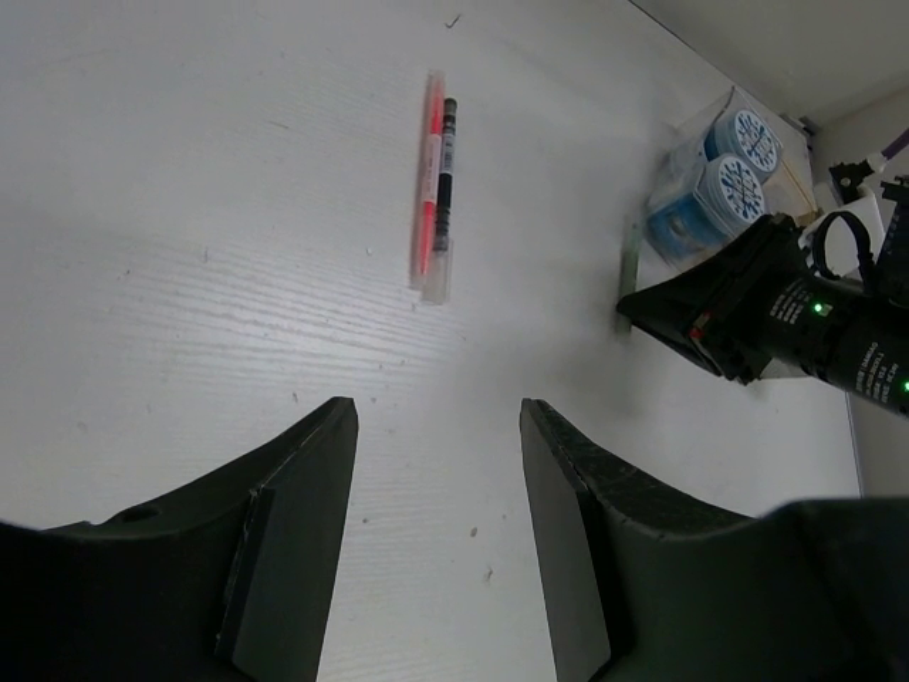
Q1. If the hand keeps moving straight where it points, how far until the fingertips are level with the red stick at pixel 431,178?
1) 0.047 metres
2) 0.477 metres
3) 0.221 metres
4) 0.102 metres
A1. 3) 0.221 metres

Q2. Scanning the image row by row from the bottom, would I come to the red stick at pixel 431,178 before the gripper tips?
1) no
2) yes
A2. 1) no

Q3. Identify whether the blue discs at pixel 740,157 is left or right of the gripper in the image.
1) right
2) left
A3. 1) right

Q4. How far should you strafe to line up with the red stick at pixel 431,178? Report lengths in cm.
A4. 1.1 centimetres to the left

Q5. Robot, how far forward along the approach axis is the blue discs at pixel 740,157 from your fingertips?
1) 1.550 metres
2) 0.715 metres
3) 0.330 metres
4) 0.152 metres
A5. 3) 0.330 metres

